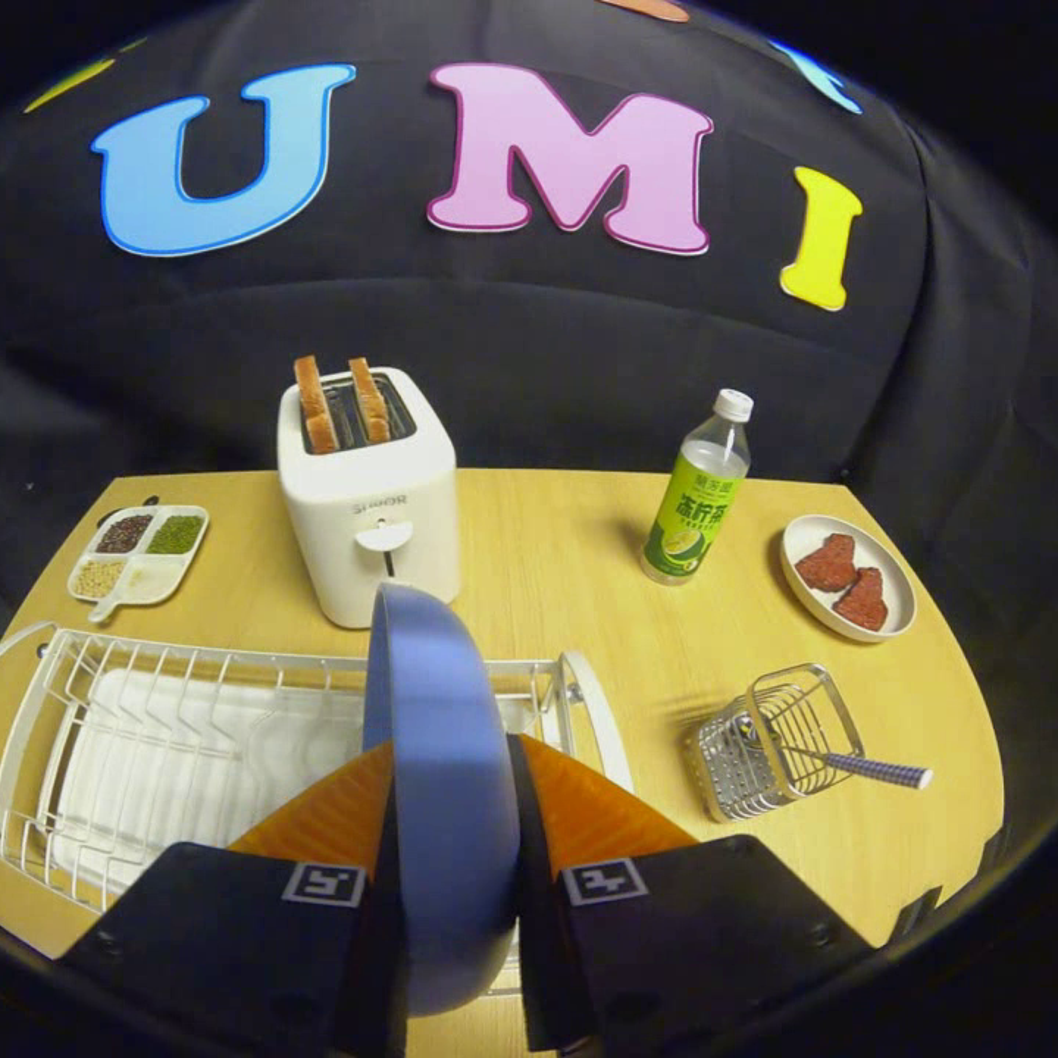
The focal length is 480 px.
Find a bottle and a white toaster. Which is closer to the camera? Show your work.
Bottle: at (710, 465), depth: about 35.6 cm
White toaster: at (371, 494), depth: about 30.7 cm
Comparison: 30.7 < 35.6
Closer: white toaster
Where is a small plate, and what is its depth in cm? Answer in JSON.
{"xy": [814, 526], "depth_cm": 50.2}
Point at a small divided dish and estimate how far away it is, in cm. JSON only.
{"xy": [141, 570], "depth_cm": 42.4}
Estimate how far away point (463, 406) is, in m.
0.585
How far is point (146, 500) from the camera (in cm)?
53.5
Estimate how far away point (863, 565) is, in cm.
45.8
